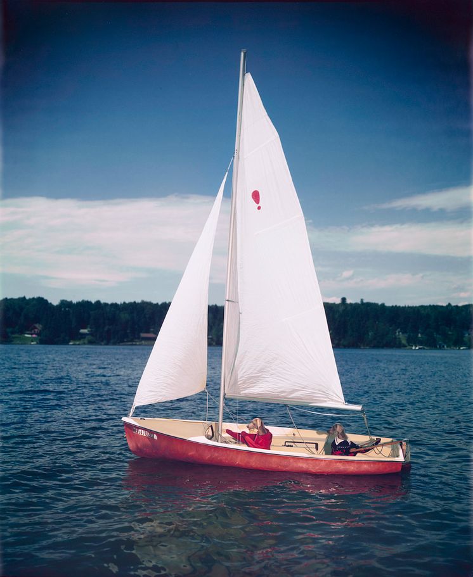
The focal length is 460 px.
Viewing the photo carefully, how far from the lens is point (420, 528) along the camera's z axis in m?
11.6

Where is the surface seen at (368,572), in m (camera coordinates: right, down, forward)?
(2.71, 5.86, 9.47)

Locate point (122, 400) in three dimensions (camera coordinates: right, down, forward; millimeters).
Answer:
(-7793, 7641, 31297)

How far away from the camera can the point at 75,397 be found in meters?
31.9

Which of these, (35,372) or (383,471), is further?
(35,372)

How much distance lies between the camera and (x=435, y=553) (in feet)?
34.1

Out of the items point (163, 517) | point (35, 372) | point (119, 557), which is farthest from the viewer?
point (35, 372)

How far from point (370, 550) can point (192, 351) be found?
26.5 ft

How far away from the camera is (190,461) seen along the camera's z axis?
1533cm

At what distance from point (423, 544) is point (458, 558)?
78 cm

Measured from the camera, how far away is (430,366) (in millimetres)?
68750

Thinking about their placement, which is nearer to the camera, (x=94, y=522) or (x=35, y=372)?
(x=94, y=522)

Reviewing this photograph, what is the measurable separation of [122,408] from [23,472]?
42.2 feet

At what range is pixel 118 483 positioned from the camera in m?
14.2

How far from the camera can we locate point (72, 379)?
4331 centimetres

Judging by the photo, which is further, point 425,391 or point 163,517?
point 425,391

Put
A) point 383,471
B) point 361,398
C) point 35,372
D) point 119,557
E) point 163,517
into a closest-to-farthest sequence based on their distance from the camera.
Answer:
1. point 119,557
2. point 163,517
3. point 383,471
4. point 361,398
5. point 35,372

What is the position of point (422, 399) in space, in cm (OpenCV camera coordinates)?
(1394, 836, 3444)

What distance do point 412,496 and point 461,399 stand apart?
23961 mm

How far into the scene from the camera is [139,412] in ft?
95.0

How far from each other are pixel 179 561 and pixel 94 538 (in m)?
2.27

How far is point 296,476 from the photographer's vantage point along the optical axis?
14.8 meters

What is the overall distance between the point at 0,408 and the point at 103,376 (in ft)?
67.6
